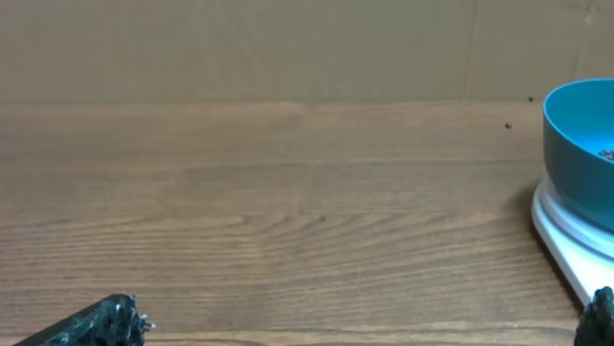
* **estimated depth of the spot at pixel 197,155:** 20 in
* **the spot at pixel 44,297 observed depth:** 14 in
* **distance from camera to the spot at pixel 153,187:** 18 in
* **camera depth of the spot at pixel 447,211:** 15 in
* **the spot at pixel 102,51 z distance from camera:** 24 in
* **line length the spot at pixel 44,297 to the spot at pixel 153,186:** 6 in
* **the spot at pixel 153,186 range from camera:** 18 in
